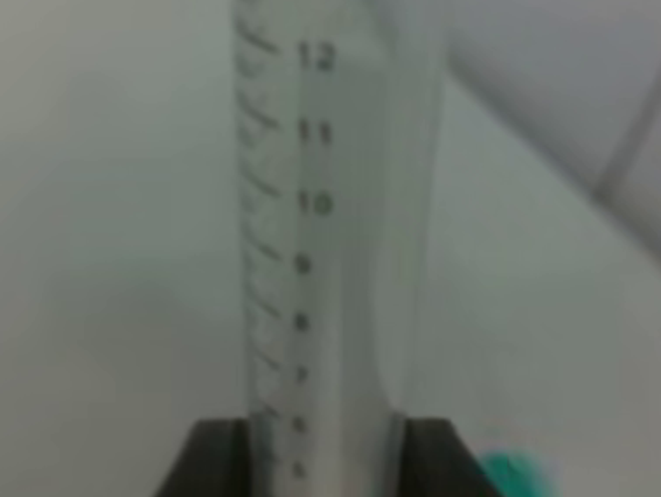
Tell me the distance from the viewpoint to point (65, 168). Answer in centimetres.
44.0
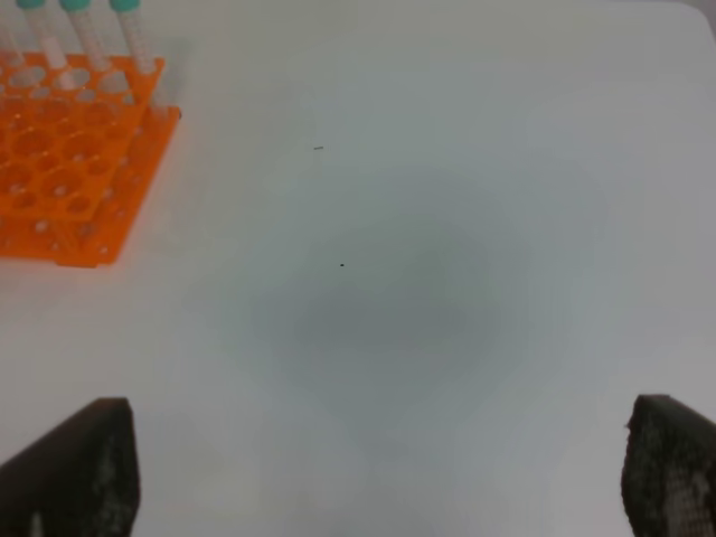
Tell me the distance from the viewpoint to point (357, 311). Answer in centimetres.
43.6
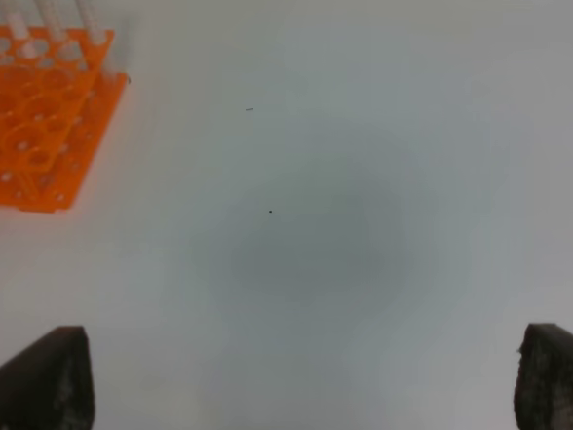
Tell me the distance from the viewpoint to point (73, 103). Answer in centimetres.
45.5
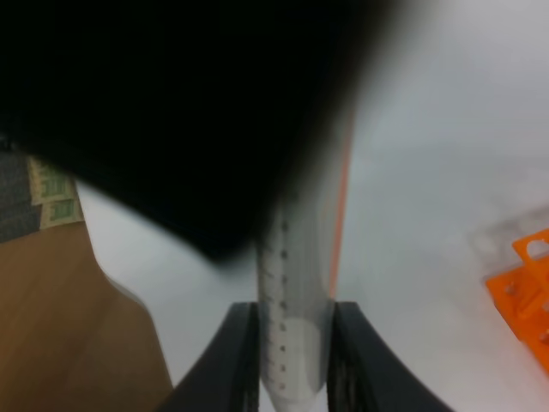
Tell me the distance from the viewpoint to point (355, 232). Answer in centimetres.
38.6
